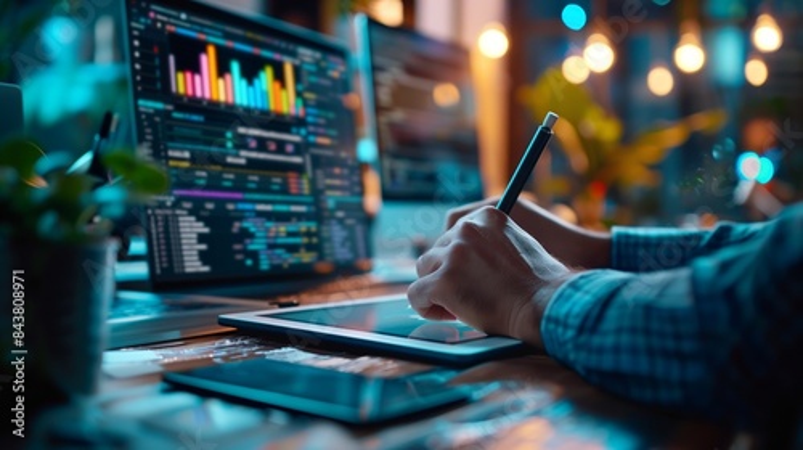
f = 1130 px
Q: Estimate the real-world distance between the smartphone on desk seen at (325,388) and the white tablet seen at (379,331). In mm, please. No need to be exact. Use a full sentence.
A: Measured point to point, the smartphone on desk seen at (325,388) and the white tablet seen at (379,331) are 136 mm apart.
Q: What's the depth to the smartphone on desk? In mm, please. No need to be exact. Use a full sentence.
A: As far as I can tell, the smartphone on desk is 667 mm from the camera.
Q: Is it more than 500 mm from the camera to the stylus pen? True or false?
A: true
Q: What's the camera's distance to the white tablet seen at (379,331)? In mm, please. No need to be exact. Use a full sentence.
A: In camera coordinates, the white tablet seen at (379,331) has a depth of 799 mm.
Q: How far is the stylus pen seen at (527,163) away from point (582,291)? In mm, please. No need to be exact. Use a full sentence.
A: Measured in 3D, the distance from the stylus pen seen at (527,163) to point (582,291) is 174 mm.
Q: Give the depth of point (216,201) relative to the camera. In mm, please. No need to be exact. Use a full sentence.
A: Looking through the camera, point (216,201) is about 1041 mm away.
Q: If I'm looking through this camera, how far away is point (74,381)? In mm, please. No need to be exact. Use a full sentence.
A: The range from the camera to point (74,381) is 637 mm.
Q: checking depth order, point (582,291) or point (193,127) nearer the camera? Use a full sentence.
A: For point (582,291) versus point (193,127), closer to the camera is point (582,291).
